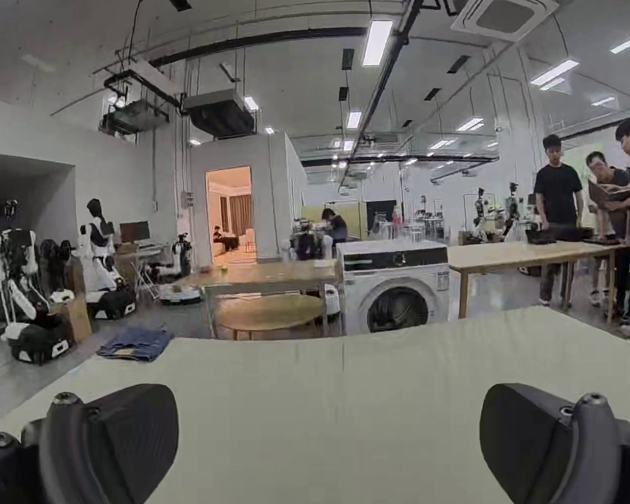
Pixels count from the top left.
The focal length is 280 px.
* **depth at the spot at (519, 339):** 799 mm
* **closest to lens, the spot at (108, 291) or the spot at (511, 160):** The spot at (108, 291)
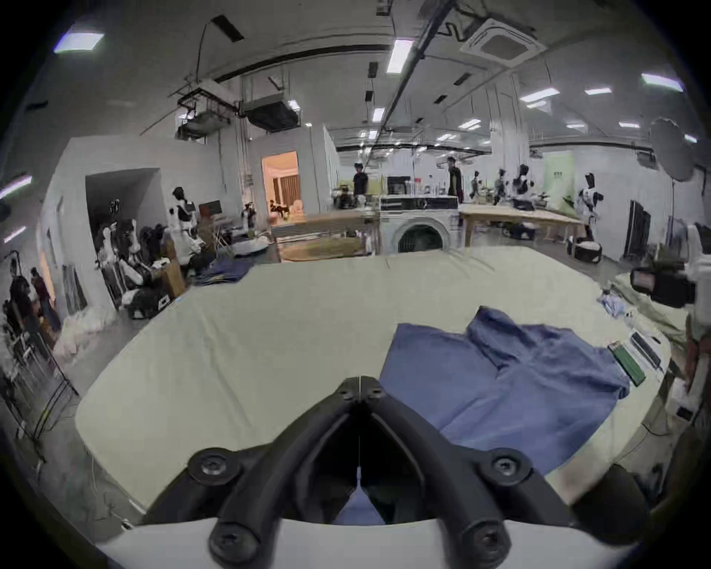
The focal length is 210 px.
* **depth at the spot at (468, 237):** 1472 mm
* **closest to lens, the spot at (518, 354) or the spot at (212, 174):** The spot at (518, 354)
